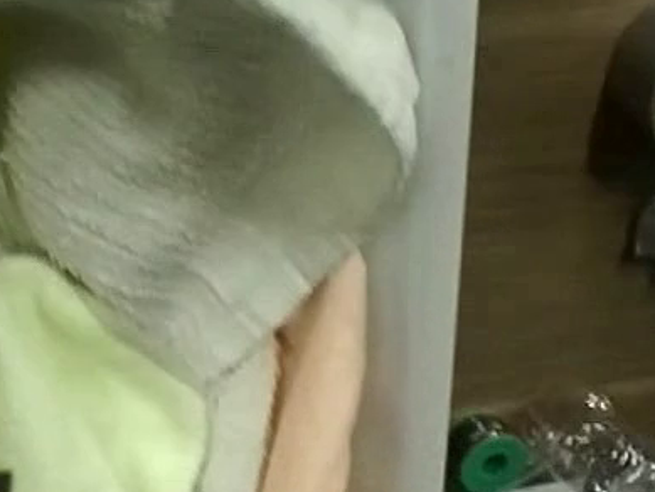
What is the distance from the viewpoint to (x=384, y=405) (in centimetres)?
38.0

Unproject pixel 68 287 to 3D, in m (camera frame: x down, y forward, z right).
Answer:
(0.012, 0.355, -0.076)

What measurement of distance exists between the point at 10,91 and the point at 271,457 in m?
0.13

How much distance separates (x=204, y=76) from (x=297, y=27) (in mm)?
36

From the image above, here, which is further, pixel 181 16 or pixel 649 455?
pixel 649 455

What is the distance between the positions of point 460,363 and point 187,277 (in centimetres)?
51.4

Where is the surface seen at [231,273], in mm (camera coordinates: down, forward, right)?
(8, 364, -28)

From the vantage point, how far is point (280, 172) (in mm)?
352

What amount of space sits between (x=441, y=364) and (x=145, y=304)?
8.8cm

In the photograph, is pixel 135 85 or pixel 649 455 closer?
pixel 135 85

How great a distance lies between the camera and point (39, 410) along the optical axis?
329 millimetres

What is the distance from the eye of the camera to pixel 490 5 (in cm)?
74.9

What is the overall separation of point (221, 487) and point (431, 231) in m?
0.10

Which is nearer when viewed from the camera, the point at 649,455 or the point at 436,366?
the point at 436,366

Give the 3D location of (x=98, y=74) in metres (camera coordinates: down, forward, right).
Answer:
(-0.046, 0.334, -0.062)

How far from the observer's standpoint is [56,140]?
0.34 m

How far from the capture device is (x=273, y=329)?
37.3cm

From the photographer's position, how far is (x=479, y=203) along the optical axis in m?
0.81

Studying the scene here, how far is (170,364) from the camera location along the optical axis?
37.1 centimetres

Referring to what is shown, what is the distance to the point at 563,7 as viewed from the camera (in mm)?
768

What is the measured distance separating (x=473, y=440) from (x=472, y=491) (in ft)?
0.12
